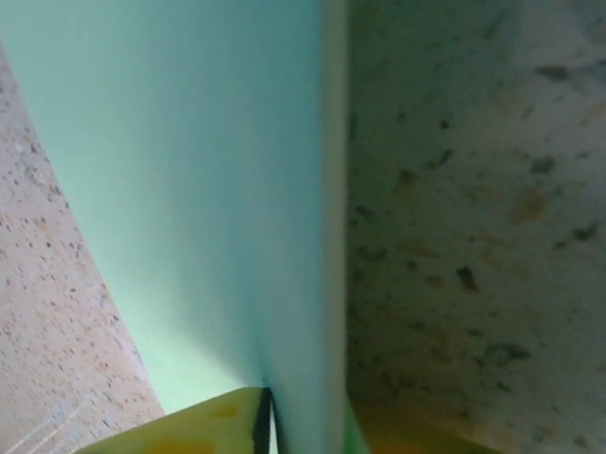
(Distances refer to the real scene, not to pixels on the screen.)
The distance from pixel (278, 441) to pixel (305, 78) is 75mm.
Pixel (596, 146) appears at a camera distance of 44mm.
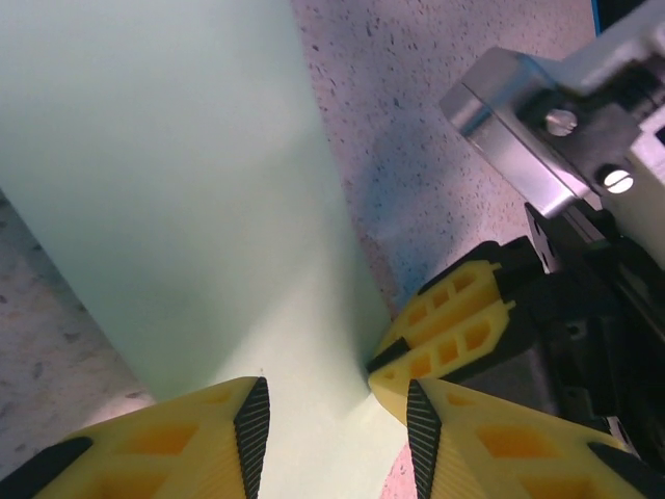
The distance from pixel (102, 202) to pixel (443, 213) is 158mm.
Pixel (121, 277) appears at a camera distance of 101mm.
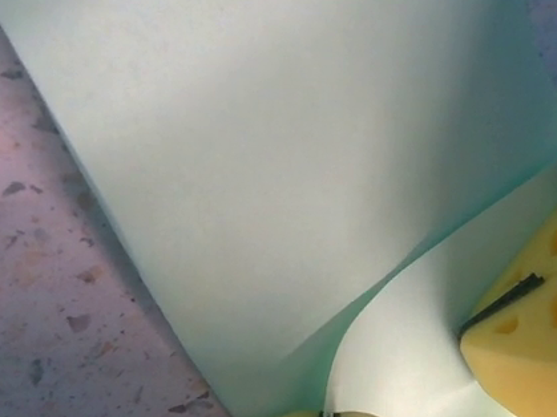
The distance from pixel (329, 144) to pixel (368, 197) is 12mm.
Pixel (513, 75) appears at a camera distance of 109mm.
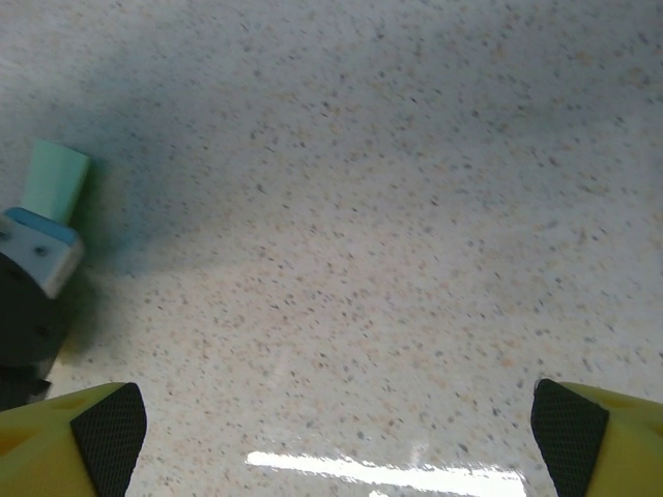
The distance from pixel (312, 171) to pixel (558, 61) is 125mm.
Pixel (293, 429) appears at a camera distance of 221mm.
